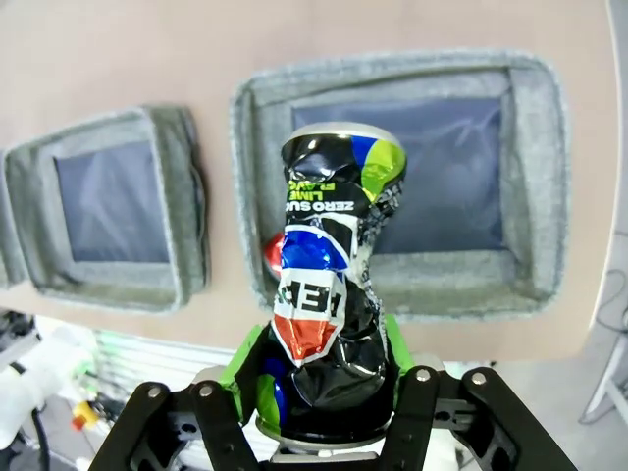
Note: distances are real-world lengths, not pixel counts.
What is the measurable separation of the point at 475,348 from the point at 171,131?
416 mm

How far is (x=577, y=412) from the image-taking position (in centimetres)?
127.7

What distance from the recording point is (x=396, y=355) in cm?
11.7

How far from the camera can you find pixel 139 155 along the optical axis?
0.393 m

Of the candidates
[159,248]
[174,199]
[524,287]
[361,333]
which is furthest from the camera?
[159,248]

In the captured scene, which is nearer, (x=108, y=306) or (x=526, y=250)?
(x=526, y=250)

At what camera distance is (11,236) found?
1.399 feet

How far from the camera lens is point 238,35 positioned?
33.6cm

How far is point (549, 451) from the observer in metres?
0.066

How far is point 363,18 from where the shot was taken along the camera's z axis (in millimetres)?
308

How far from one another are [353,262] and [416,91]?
10.27 inches

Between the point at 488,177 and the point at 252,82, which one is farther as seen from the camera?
the point at 488,177

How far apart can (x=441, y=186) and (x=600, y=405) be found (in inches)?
71.68

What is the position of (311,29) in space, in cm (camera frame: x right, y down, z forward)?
(0.0, -21.6, 32.1)

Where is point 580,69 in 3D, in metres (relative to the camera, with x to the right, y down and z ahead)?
(0.286, -0.185, 0.272)

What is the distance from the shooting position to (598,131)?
0.940 feet

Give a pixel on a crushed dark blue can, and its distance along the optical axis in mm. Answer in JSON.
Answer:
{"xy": [328, 293], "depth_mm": 111}

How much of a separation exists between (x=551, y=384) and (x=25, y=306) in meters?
1.855
